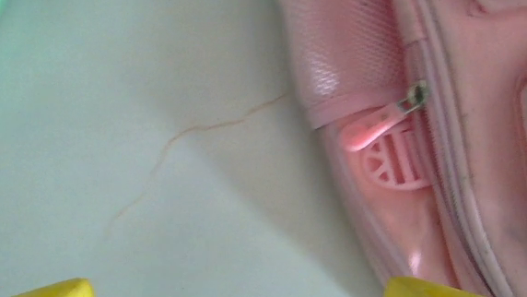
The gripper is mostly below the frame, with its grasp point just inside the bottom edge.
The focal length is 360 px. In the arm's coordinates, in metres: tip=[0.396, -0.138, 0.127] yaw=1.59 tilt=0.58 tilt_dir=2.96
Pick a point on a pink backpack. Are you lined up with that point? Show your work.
Pink backpack: pixel (407, 30)
Where the gripper would land: (214, 242)
Gap right in the image ≈ 0.086 m
Gap up in the image ≈ 0.099 m
Image right, in the arm's axes = (cos(yaw), sin(yaw)) = (cos(1.59), sin(1.59)) = (-0.019, 1.000)
Image up, in the arm's axes = (-sin(yaw), cos(yaw)) = (-1.000, -0.019)
Move = gap right · image right + gap up · image up = 0.086 · (-0.019, 1.000) + 0.099 · (-1.000, -0.019) = (-0.101, 0.084) m
Goal = tip + move = (0.396, -0.138) + (-0.101, 0.084) = (0.295, -0.054) m
Length of the move = √((-0.101)² + 0.084²) = 0.131 m
Lined up (within 0.02 m)? 0.131 ≥ 0.02, so no
